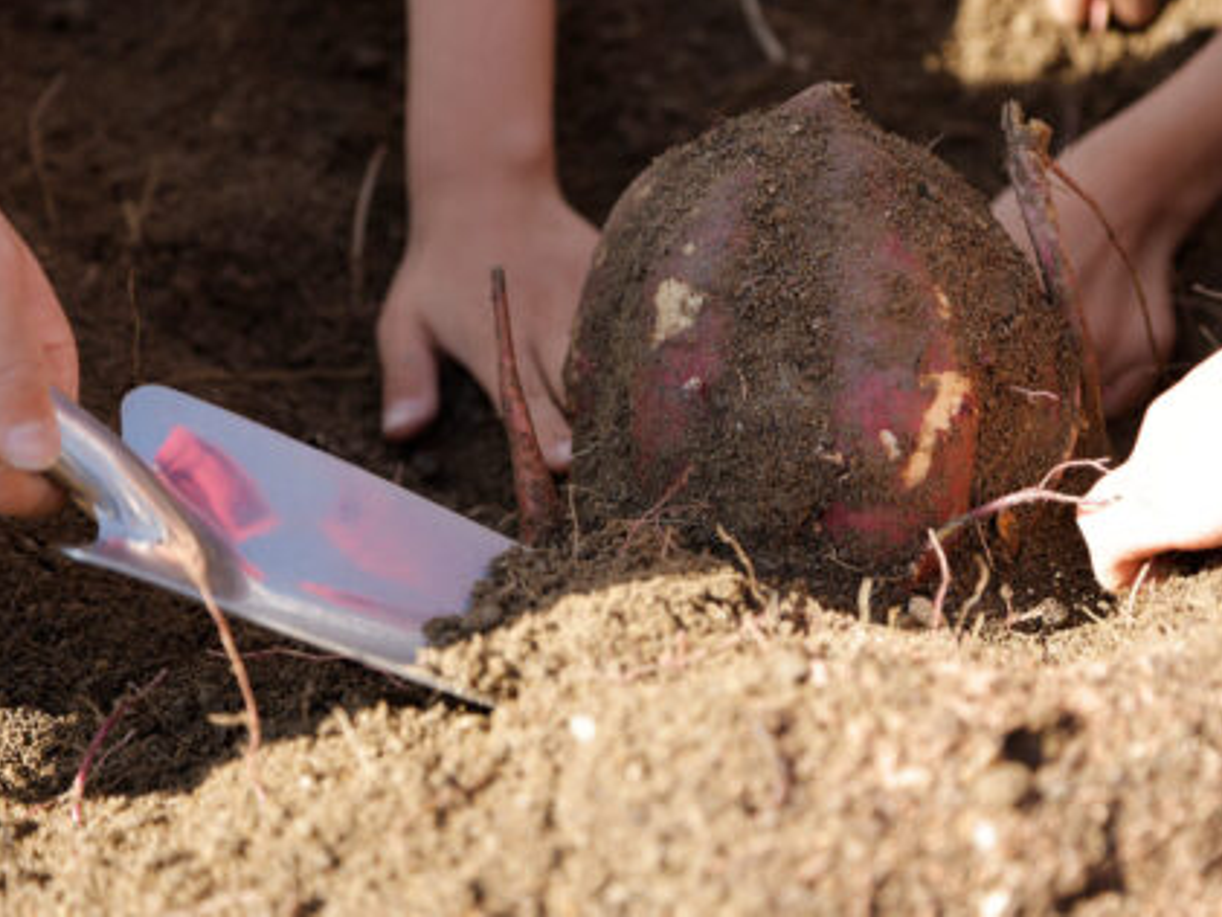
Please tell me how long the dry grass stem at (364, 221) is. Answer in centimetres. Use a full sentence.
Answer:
A ruler laid along the dry grass stem at (364, 221) would read about 6 centimetres.
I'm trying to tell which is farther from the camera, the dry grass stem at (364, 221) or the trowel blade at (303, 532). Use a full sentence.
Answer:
Between the dry grass stem at (364, 221) and the trowel blade at (303, 532), the more distant from the lens is the dry grass stem.
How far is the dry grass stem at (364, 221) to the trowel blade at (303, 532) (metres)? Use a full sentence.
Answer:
From the dry grass stem at (364, 221) to the trowel blade at (303, 532) it is 0.24 metres.
